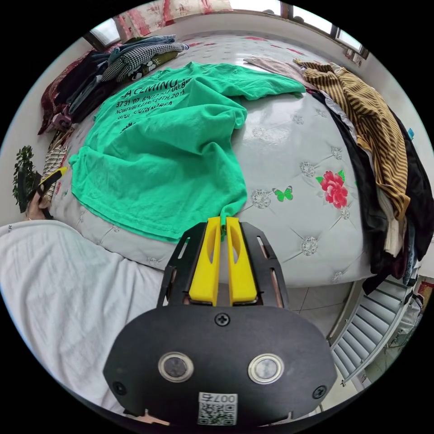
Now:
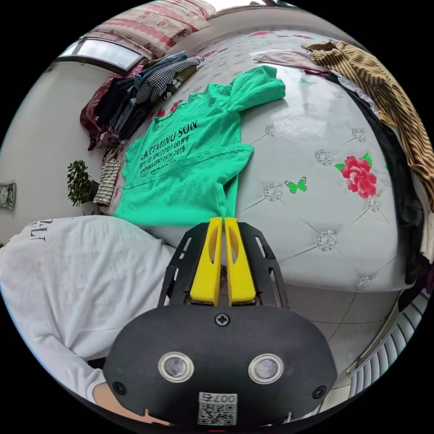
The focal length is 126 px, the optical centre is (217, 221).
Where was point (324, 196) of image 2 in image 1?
[307, 206]
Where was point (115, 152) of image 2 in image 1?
[64, 137]
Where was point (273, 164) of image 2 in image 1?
[260, 169]
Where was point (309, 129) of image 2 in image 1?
[295, 140]
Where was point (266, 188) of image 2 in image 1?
[254, 194]
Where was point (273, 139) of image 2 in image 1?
[261, 143]
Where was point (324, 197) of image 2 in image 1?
[307, 206]
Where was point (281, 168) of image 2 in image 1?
[269, 175]
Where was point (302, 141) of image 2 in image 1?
[289, 151]
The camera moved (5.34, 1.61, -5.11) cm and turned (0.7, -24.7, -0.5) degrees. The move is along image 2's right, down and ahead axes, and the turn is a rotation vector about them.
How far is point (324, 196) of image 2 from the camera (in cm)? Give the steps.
Match in image 1: (307, 206)
Lens distortion: too large to triangulate
Depth ~ 15.7 cm
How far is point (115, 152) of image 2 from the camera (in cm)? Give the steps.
Match in image 1: (64, 137)
Lens distortion: too large to triangulate
Depth ~ 82.2 cm
